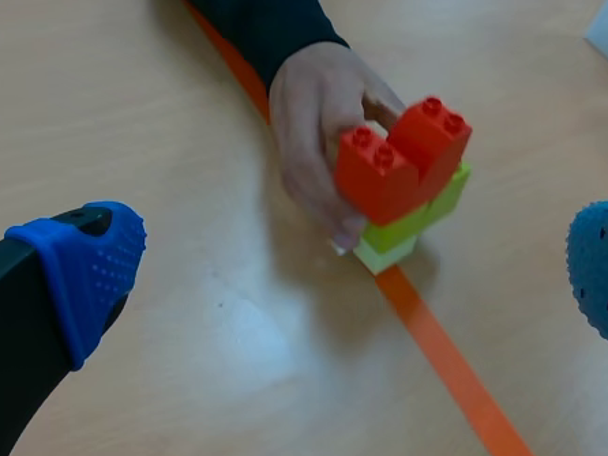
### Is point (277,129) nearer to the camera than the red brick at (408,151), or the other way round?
the red brick at (408,151)

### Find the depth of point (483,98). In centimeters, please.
42.3 centimeters

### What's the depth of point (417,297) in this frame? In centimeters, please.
31.9 centimeters

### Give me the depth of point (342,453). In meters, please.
0.268 meters

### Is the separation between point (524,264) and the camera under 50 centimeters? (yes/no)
yes

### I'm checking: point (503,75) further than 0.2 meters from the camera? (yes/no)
yes

